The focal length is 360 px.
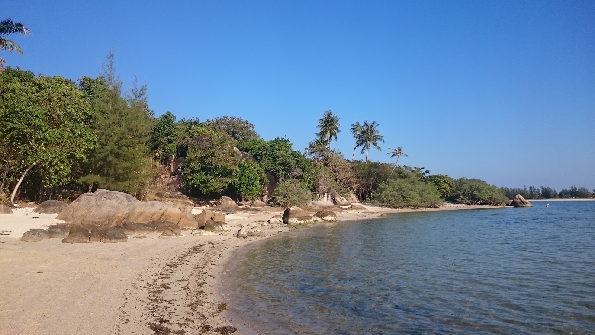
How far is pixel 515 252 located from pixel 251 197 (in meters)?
26.4

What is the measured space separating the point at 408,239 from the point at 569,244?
322 inches

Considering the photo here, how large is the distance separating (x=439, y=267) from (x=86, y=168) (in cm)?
2429

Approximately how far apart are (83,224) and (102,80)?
3606 cm

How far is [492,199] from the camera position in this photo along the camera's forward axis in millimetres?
67688

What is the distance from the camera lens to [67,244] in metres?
12.8

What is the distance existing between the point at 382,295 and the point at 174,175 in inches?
1308

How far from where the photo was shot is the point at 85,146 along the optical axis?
2250 centimetres

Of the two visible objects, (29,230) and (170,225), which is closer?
(29,230)

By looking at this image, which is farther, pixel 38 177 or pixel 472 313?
pixel 38 177

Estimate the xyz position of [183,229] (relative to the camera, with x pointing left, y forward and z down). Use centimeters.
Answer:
(637, 1995, 345)

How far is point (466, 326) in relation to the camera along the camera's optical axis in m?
7.35

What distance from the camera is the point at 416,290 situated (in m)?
9.91

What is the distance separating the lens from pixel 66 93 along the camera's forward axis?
23844 millimetres

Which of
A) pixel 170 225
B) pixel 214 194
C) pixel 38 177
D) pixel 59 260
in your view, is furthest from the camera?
pixel 214 194

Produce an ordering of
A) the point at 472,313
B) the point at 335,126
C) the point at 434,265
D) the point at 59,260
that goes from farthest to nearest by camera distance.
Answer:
the point at 335,126
the point at 434,265
the point at 59,260
the point at 472,313

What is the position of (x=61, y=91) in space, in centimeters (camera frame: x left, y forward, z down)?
(1549, 2333, -501)

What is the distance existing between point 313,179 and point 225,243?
28.5 m

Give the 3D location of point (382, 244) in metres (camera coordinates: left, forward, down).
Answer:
(-4.44, 18.69, 4.03)

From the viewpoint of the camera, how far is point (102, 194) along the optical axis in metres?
19.3

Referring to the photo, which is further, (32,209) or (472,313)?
(32,209)

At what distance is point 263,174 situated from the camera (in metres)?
40.4

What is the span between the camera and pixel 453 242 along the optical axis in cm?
1962
